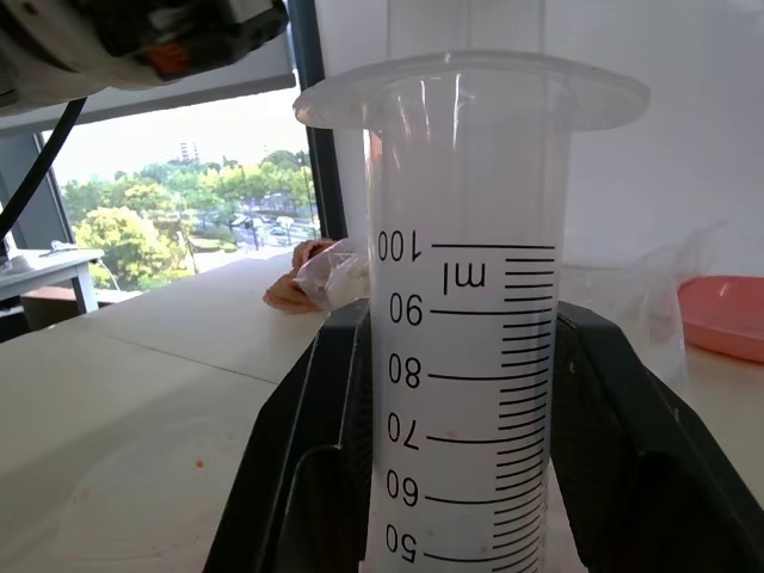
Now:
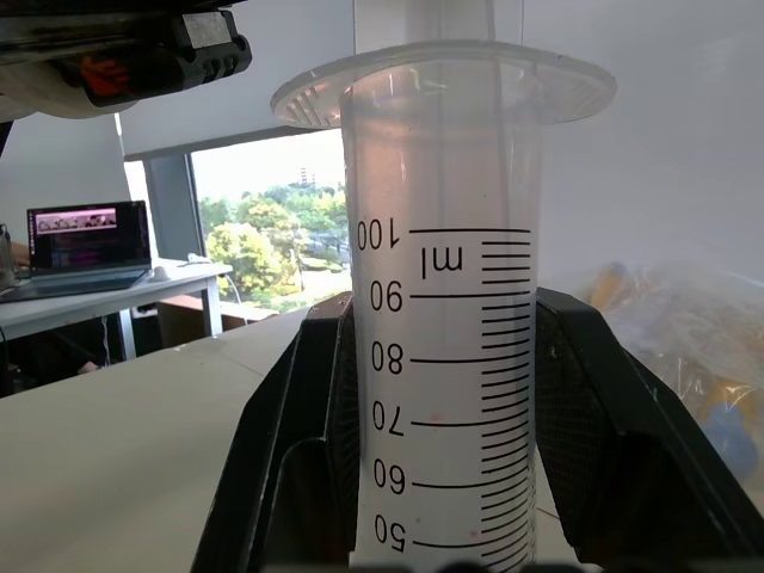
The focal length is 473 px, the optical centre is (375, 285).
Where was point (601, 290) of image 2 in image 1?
hidden
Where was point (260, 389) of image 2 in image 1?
on the gripper
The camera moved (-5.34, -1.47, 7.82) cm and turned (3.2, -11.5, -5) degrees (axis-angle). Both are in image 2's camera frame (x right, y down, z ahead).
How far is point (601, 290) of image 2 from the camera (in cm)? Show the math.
Match in image 1: hidden, so can't triangulate
Depth: about 44.8 cm
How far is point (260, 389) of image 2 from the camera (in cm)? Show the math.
Match in image 1: it moves with the camera, so can't triangulate
Depth: about 6.6 cm
